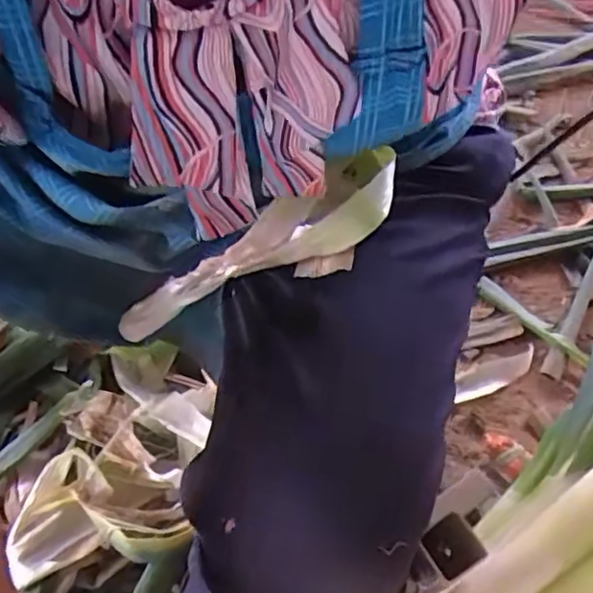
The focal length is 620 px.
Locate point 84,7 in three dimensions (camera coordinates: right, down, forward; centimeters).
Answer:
(-7.8, -10.7, 22.8)

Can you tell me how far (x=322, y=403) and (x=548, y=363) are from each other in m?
0.597

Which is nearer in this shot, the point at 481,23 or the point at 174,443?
the point at 481,23

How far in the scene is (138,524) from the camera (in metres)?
0.589

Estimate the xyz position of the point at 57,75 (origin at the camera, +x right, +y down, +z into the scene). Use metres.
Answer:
(-0.102, -0.094, 0.263)

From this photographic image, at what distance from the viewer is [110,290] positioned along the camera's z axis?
478 mm

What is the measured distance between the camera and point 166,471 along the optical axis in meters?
0.601

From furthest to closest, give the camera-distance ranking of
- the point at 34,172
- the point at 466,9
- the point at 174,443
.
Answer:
the point at 174,443 → the point at 34,172 → the point at 466,9

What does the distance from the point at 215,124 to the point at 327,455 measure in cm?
15.7

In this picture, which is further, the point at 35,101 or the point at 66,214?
the point at 66,214

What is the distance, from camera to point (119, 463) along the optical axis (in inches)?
24.26

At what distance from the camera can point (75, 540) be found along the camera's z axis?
23.24 inches

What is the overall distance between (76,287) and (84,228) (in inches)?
3.07

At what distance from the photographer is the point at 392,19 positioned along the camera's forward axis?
25.9 centimetres

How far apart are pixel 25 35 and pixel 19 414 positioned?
52.7cm

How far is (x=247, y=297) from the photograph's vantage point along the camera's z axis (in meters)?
0.366

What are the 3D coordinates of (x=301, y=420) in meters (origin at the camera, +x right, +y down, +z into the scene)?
(0.002, 0.058, 0.288)

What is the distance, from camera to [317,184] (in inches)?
13.32

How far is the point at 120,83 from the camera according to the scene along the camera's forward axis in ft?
0.847

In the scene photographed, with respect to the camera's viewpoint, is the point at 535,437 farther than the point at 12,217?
Yes

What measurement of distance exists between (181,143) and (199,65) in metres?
0.041

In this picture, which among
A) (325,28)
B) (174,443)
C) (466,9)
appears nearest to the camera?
(325,28)

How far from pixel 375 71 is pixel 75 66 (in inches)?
5.18
